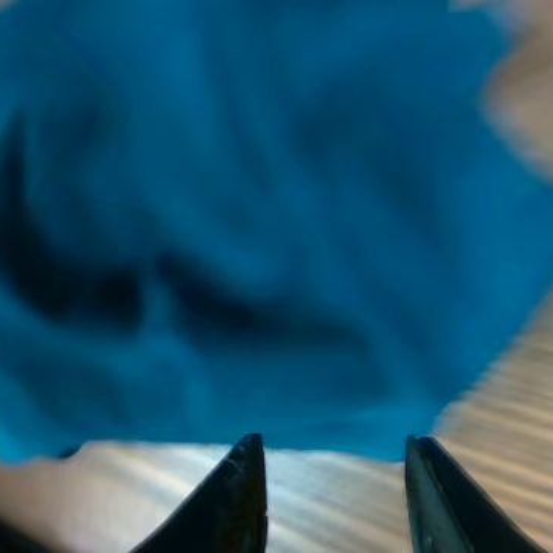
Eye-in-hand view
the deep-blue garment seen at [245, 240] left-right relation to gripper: left
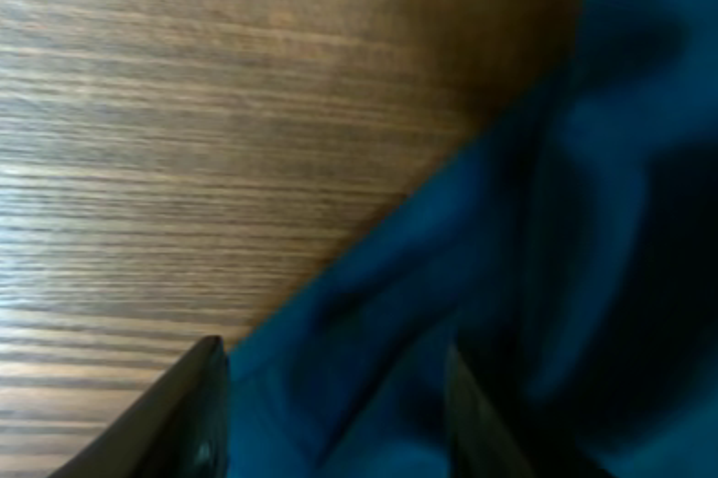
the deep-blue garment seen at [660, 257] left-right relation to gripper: right
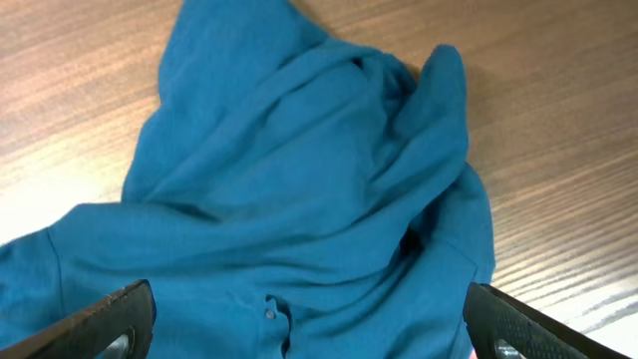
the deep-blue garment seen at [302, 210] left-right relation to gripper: left
